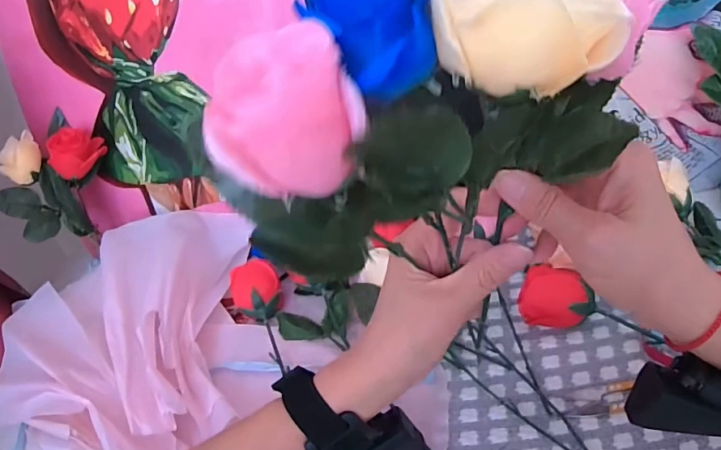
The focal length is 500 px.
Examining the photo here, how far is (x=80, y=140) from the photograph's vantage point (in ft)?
1.623

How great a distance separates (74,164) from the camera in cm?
49.9

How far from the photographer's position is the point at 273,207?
20.3cm

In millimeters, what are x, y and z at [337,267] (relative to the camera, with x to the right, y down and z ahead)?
(-10, 18, 217)

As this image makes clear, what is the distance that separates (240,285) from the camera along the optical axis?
1.500ft

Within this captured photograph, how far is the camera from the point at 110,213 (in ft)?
1.953

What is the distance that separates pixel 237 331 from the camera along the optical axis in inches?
17.87

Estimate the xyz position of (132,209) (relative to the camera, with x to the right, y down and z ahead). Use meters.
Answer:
(-0.291, -0.007, 0.589)

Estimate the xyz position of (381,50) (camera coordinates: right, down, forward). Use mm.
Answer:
(6, -52, 143)

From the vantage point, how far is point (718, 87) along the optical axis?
0.310 meters

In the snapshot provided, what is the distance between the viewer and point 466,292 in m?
0.239

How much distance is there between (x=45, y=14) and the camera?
0.465 meters

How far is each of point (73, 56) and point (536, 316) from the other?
54.8 cm
